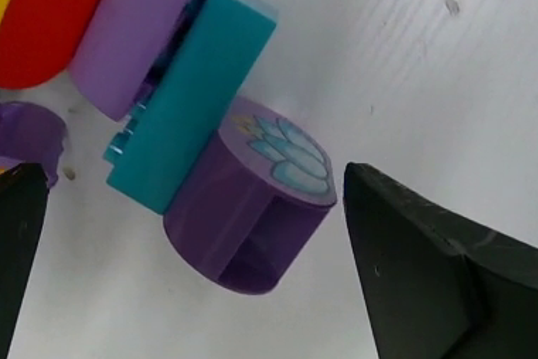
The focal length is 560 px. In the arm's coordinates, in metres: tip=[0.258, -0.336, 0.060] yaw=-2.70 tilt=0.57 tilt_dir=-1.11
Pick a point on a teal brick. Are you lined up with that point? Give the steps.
Teal brick: at (194, 100)
Spot straight below the gripper: (190, 174)
Offset right in the image ~ 0.002 m
Offset up in the image ~ 0.023 m
Image right, in the arm's axes = (cos(yaw), sin(yaw)) = (cos(-2.70), sin(-2.70)) = (-0.904, -0.427)
Image up, in the arm's axes = (-sin(yaw), cos(yaw)) = (0.427, -0.904)
Move = offset right * image right + offset up * image up = 0.002 * (-0.904, -0.427) + 0.023 * (0.427, -0.904) = (0.008, -0.022) m
Goal = tip + move = (0.258, -0.336) + (0.008, -0.022) = (0.266, -0.358) m
Distance to move = sqrt(0.008**2 + (-0.022)**2) = 0.023 m
Lined up (within 0.02 m)? 0.023 >= 0.02, so no
